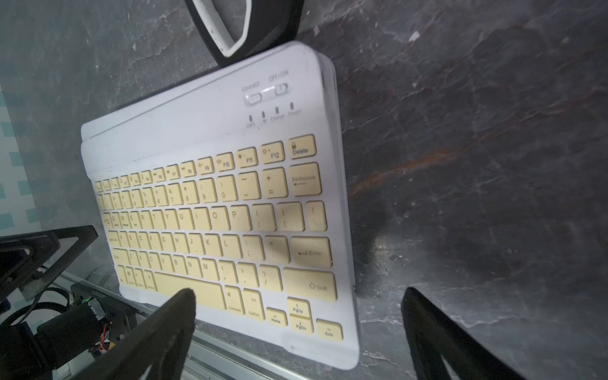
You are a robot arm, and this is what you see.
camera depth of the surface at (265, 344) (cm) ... 19.2
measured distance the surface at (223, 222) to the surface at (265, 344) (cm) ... 12.4
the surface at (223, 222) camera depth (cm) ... 13.9
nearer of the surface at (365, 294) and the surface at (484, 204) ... surface at (484, 204)
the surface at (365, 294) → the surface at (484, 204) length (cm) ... 8.4
